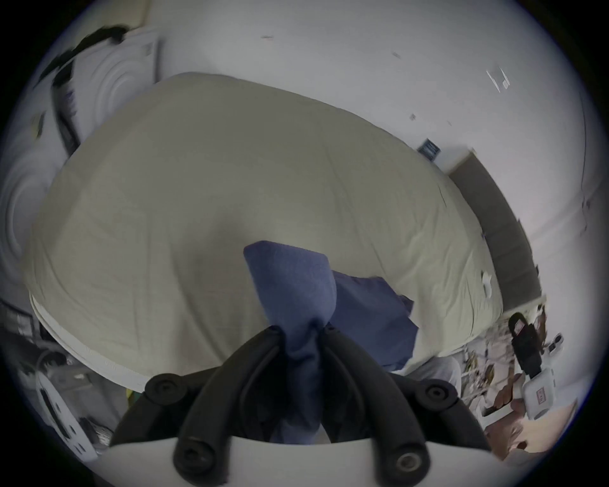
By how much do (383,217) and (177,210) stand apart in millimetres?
480

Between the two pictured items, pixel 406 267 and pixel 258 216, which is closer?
pixel 258 216

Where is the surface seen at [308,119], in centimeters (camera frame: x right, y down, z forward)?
(1.2, -48.5, 58.9)

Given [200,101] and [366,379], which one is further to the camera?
[200,101]

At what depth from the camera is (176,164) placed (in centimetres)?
30.0

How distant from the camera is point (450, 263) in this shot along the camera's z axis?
52.7 centimetres

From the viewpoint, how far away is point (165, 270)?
0.222 meters

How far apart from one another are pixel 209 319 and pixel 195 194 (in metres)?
0.226

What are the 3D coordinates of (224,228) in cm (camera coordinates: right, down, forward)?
(-13.7, -2.7, 28.6)

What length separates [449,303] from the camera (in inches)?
17.03

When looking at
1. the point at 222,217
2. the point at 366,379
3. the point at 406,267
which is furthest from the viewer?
the point at 406,267

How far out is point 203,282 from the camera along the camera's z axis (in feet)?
0.784

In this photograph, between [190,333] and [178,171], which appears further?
[178,171]

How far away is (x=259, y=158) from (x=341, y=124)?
53.1 centimetres

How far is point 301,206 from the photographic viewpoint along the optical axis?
0.367m

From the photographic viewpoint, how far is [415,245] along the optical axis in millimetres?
466

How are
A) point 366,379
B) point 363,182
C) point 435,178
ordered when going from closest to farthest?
1. point 366,379
2. point 363,182
3. point 435,178

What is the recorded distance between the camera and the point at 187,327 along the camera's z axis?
0.671 feet

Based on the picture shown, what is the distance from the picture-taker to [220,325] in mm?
222

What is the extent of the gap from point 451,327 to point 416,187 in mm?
574

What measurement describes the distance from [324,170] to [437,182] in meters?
0.888

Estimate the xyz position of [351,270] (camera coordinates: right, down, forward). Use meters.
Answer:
(0.092, 0.051, 0.342)

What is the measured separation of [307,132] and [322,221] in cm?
36.6
